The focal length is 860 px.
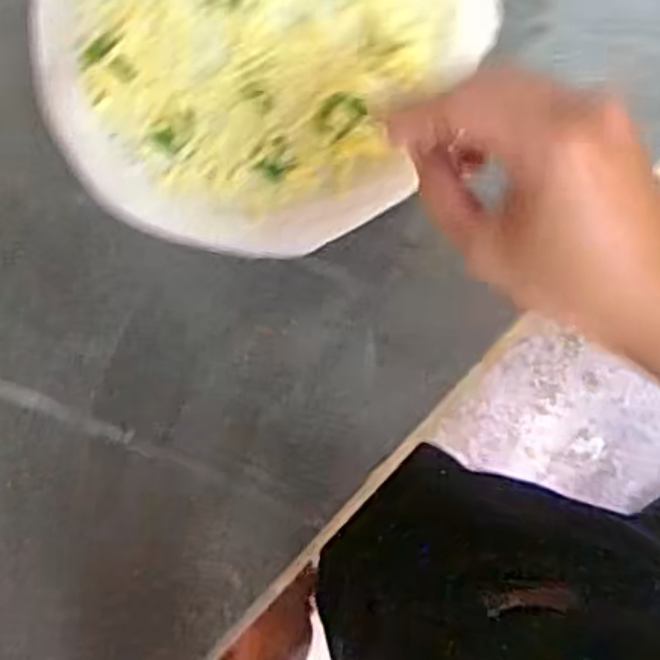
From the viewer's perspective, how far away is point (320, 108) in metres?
0.535

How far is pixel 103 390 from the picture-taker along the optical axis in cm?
57.6

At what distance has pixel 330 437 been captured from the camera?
22.43 inches

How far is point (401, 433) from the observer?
1.864ft

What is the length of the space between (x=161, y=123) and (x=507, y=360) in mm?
1075

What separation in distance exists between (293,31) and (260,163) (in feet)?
0.280

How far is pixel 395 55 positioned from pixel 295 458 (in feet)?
0.869

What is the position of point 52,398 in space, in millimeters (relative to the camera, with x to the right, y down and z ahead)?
(-189, 46, 572)

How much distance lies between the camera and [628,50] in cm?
53.7

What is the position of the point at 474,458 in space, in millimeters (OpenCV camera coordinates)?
(234, 211, 1515)

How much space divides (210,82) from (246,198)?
0.255 feet

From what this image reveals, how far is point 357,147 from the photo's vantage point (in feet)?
1.761

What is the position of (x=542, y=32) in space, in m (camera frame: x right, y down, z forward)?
(0.128, -0.183, 0.531)

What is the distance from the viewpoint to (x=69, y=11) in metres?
0.517

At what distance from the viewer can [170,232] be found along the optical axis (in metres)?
0.537

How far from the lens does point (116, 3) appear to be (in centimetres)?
52.0

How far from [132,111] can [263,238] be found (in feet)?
0.382

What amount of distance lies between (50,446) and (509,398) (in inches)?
41.82
